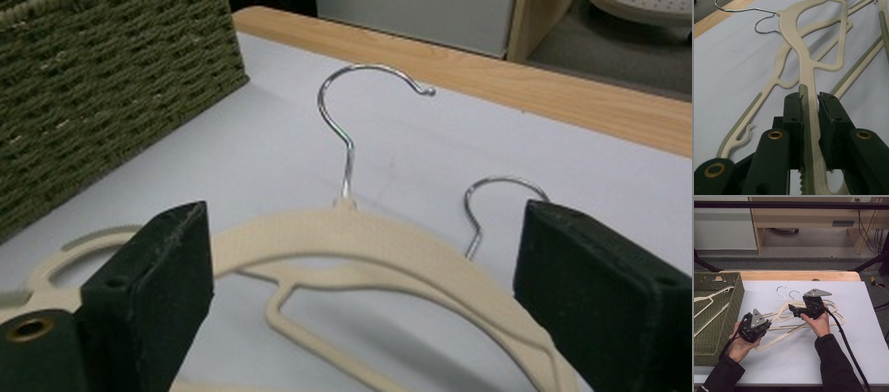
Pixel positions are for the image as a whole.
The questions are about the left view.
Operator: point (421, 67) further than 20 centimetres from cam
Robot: yes
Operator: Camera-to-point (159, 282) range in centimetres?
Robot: about 6.9 centimetres
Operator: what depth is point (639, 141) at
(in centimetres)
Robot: about 30.9 centimetres
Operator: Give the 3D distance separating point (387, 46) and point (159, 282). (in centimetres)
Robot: about 41.8 centimetres
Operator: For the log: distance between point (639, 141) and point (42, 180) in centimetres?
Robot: about 41.1 centimetres
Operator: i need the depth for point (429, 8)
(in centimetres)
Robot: about 140.0 centimetres
